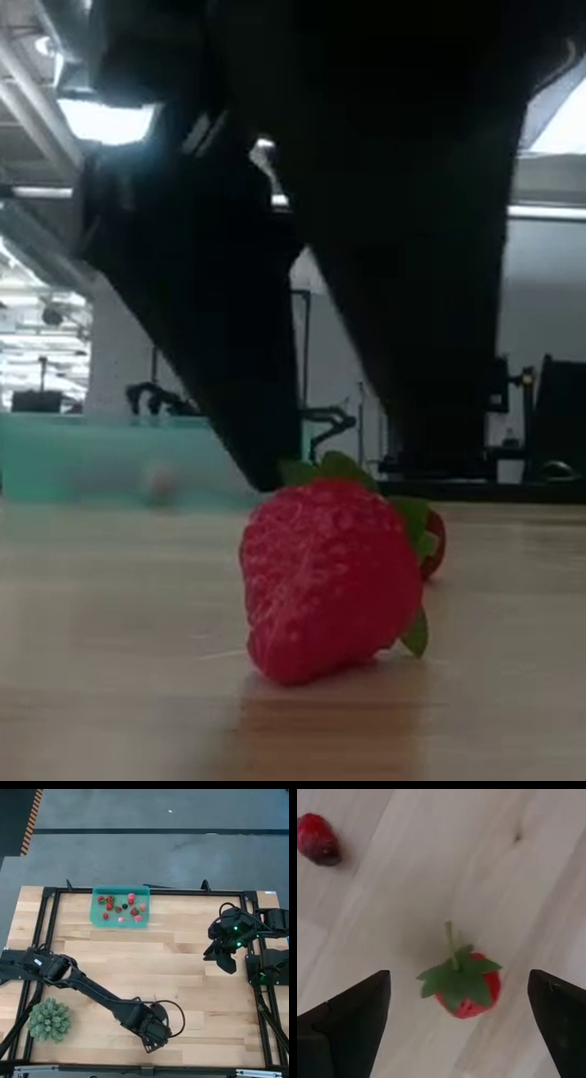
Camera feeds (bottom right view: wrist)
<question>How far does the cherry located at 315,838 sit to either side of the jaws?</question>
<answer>Left by 5.9 cm</answer>
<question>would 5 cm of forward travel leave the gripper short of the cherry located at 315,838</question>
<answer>No</answer>
